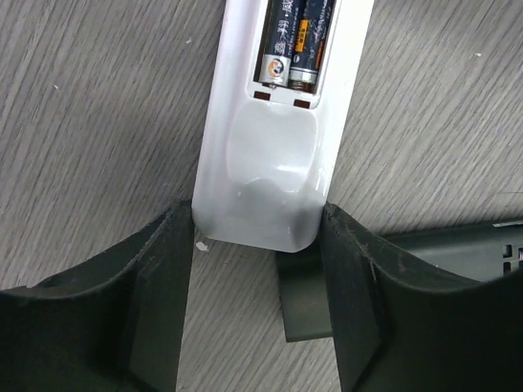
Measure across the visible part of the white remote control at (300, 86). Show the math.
True span ≈ 4.7 cm
Edges: (214, 71), (351, 95)
Span in pixels = √((351 - 214)² + (95 - 71)²) = 139 px
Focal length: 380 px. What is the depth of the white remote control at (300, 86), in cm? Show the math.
Distance from the camera = focal length × true span / span in pixels = 380 × 4.7 / 139 = 12.8 cm
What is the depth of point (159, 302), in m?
0.10
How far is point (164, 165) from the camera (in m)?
0.15
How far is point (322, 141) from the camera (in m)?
0.13
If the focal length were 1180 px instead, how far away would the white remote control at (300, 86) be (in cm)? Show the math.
Distance from the camera = focal length × true span / span in pixels = 1180 × 4.7 / 139 = 39.9 cm
